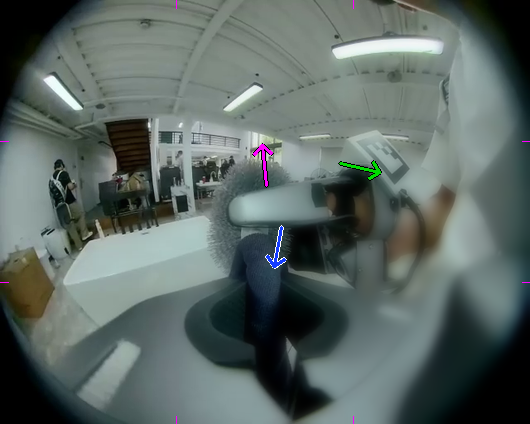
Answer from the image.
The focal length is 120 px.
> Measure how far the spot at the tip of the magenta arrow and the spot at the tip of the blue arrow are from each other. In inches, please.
230.1
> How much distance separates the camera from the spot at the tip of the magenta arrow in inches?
202.2
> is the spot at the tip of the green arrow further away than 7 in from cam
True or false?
false
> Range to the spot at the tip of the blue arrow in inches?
3.0
